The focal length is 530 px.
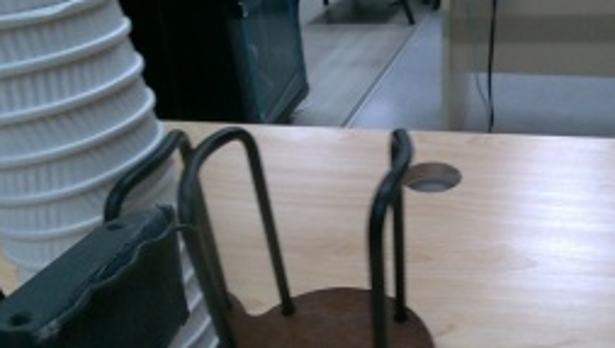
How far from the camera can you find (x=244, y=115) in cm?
172.7

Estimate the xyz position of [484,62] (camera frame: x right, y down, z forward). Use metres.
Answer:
(0.513, -0.323, 1.488)

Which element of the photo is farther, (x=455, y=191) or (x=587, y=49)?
(x=587, y=49)

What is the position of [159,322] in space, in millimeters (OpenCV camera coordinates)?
(-24, 24, 88)

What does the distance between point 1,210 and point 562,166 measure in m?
0.383

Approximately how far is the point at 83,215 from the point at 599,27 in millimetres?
1475

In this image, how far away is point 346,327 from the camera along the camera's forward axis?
28.2cm

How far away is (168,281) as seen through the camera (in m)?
0.093

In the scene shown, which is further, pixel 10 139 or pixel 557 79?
pixel 557 79

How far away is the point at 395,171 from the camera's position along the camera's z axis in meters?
0.187

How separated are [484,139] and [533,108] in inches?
68.03

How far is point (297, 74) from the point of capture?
2.274 meters

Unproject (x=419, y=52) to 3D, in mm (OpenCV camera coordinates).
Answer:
(599, -645, 2785)

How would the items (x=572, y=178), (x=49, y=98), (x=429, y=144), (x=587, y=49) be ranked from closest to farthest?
1. (x=49, y=98)
2. (x=572, y=178)
3. (x=429, y=144)
4. (x=587, y=49)

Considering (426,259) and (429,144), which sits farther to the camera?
(429,144)

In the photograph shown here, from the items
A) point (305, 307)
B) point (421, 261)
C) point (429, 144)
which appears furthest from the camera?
point (429, 144)

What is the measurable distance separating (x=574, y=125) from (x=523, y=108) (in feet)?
0.758

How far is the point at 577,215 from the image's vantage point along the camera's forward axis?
0.357 metres

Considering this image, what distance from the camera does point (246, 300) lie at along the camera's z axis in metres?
0.332

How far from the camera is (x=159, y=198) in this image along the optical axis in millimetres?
235

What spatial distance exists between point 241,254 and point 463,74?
4.510ft

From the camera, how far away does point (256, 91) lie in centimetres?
182.5
